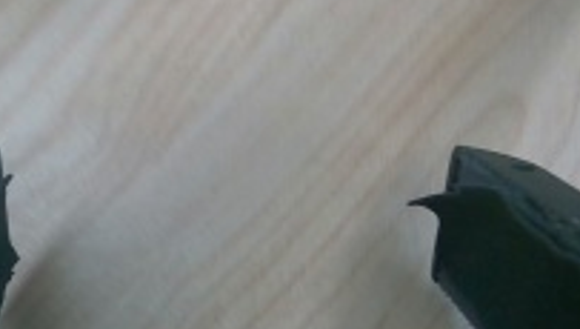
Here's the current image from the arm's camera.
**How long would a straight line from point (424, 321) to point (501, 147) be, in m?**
Approx. 0.04 m.

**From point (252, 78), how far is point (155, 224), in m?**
Approx. 0.04 m.

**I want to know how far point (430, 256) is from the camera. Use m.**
Approx. 0.11 m.

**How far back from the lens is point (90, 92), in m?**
Approx. 0.12 m.

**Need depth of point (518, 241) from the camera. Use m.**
Approx. 0.08 m.

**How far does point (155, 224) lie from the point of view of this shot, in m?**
Approx. 0.11 m.

